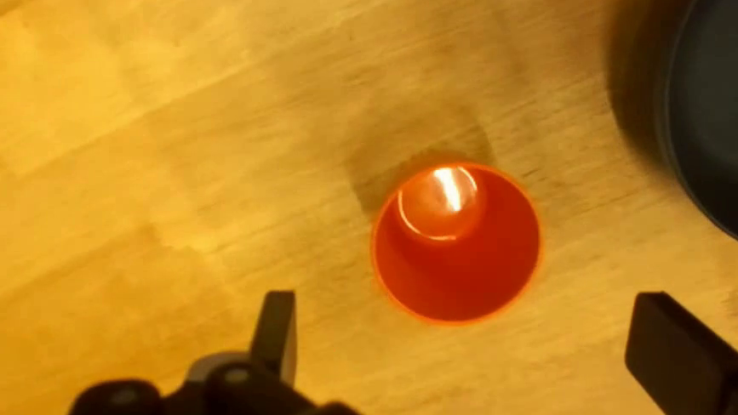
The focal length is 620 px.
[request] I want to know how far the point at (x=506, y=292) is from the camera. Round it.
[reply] It's roughly 28 centimetres from the lens.
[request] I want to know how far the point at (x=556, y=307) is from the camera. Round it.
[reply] It's roughly 37 centimetres from the lens.
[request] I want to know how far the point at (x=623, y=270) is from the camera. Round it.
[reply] It's roughly 36 centimetres from the lens.
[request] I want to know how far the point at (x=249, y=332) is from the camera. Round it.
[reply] It's roughly 38 centimetres from the lens.
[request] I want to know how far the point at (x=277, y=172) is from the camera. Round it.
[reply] It's roughly 35 centimetres from the lens.
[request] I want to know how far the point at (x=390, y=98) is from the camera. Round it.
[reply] It's roughly 34 centimetres from the lens.
